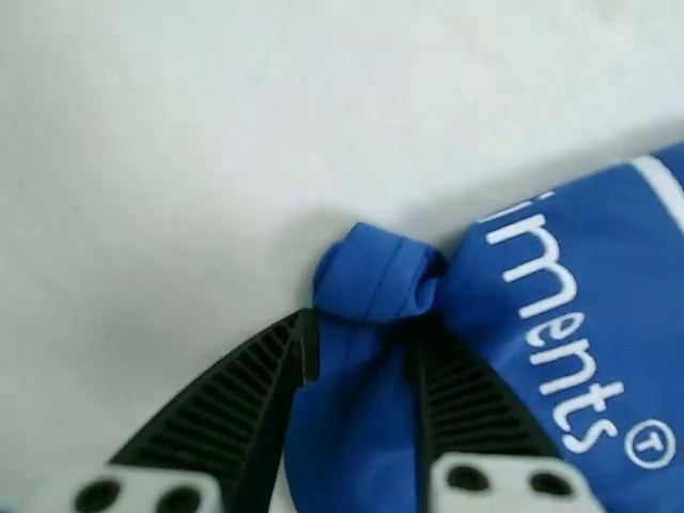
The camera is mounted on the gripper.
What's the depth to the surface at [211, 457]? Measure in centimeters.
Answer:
It's roughly 8.3cm from the lens.
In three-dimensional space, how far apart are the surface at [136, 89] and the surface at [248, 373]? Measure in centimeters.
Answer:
Somewhere around 6.5cm.
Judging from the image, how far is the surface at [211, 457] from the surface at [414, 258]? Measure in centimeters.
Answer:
Just about 6.2cm.
